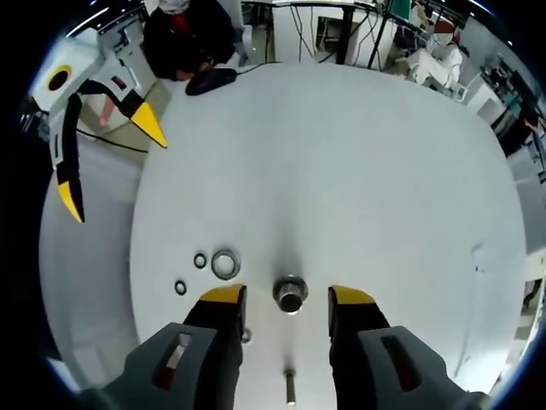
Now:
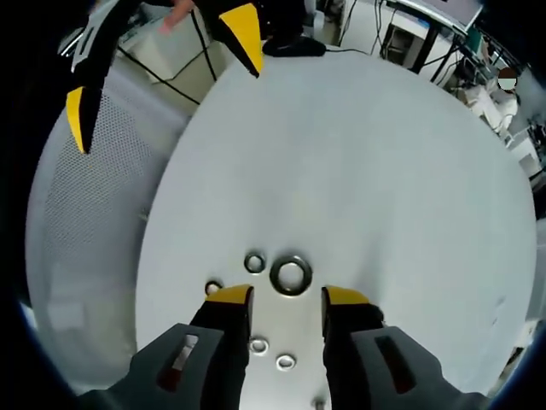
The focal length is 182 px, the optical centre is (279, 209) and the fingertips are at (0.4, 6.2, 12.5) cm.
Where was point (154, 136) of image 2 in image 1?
[119, 190]
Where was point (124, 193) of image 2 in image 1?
[107, 242]
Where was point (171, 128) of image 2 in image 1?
[130, 179]
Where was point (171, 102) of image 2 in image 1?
[125, 157]
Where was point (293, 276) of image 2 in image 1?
[227, 265]
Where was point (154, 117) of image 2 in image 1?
[116, 175]
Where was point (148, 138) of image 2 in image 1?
[115, 193]
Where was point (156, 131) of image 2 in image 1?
[120, 185]
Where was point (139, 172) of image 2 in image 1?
[115, 222]
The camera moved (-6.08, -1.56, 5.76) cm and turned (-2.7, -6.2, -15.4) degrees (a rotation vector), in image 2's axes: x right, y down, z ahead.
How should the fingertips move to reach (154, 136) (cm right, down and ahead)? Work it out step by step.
Match in image 1: (119, 190)
Lens distortion: too large to triangulate
Depth ~ 17.4 cm
Right of the camera ~ -15.5 cm
Down from the camera ~ -9.1 cm
Offset = (right, down, depth) - fingertips = (-15.5, -9.1, 17.4) - (0.4, 6.2, 12.5) = (-15.9, -15.3, 4.9) cm
Is that point where the fingertips would close? no
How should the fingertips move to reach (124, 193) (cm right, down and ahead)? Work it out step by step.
Match in image 1: (107, 242)
Lens distortion: too large to triangulate
Depth ~ 15.8 cm
Right of the camera ~ -18.6 cm
Down from the camera ~ -1.9 cm
Offset = (right, down, depth) - fingertips = (-18.6, -1.9, 15.8) - (0.4, 6.2, 12.5) = (-19.0, -8.1, 3.3) cm
Is that point where the fingertips would close? no
